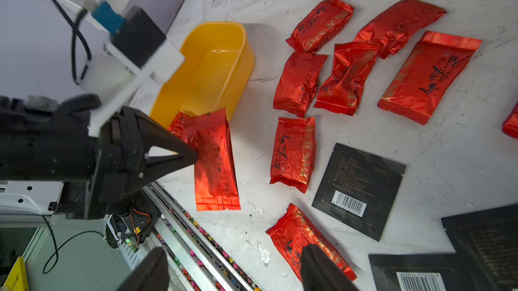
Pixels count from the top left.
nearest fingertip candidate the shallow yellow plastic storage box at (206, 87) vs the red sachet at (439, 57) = red sachet
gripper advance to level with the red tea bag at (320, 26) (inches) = 12.2
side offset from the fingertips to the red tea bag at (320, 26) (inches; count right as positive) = +5.4
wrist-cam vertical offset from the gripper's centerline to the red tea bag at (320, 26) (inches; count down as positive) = -3.4
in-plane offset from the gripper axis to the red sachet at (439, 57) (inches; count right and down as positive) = [+9.5, -2.2]
